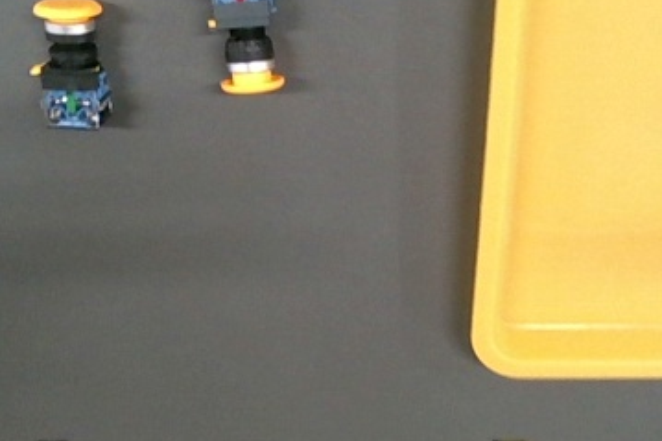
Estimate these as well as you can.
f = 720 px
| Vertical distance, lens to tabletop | 44.9 cm |
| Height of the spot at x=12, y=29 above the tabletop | 0.0 cm |
